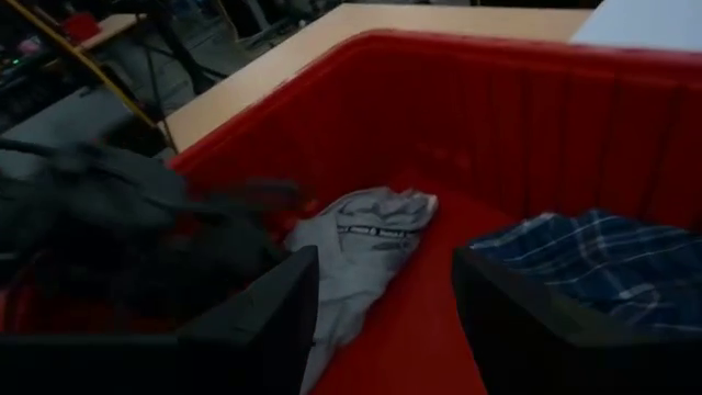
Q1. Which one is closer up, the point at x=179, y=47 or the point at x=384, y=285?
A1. The point at x=384, y=285.

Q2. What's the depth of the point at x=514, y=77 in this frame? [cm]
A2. 27.9 cm.

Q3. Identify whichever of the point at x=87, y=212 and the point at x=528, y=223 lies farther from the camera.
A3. The point at x=528, y=223.

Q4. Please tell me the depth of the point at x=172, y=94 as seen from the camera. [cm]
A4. 356.6 cm.

